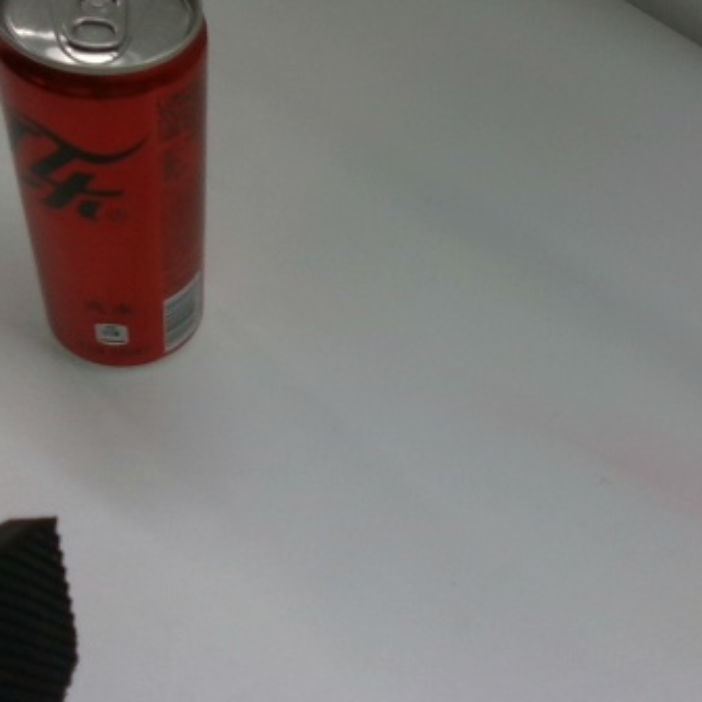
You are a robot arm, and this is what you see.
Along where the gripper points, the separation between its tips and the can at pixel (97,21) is 14.5 centimetres.
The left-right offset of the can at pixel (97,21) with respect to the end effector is 8.8 centimetres to the left.
